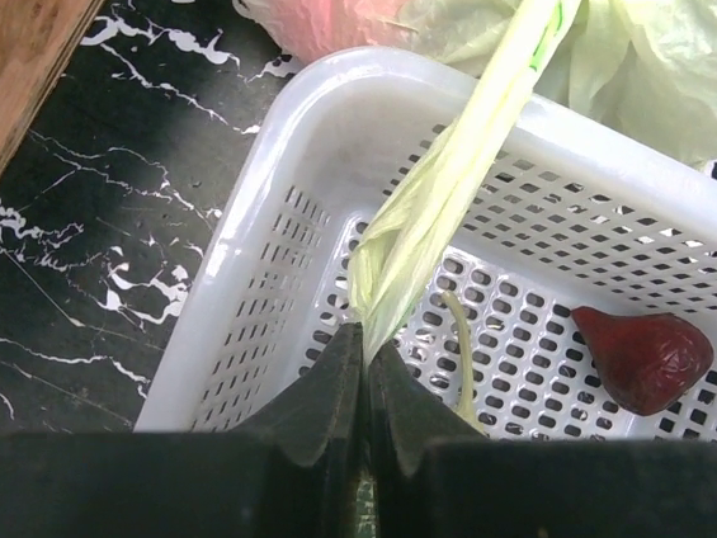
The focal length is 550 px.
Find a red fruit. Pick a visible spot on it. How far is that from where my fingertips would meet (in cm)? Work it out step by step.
Where the fingertips would meet: at (363, 341), depth ≈ 14.9 cm
Red fruit: at (652, 353), depth ≈ 25.0 cm
Ahead = object depth − fingertip depth = 25.0 − 14.9 = 10.1 cm
Right of the fingertips ≈ 13.1 cm
Down from the fingertips ≈ 1.8 cm
Distance = √(ahead² + right² + down²) = √(10.1² + 13.1² + 1.8²) = 16.6 cm
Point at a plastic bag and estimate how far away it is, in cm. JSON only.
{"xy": [689, 36], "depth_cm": 15.0}
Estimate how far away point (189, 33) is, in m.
0.257
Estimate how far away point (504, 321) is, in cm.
28.1
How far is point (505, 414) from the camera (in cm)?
28.4
